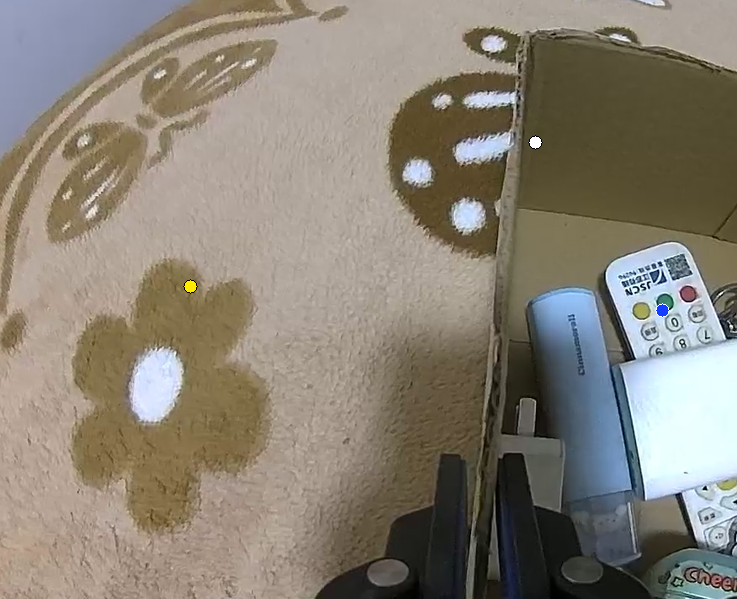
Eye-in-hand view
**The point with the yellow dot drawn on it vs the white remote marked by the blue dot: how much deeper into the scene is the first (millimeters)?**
Close to 63 millimeters.

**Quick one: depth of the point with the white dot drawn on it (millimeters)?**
Approximately 198 millimeters.

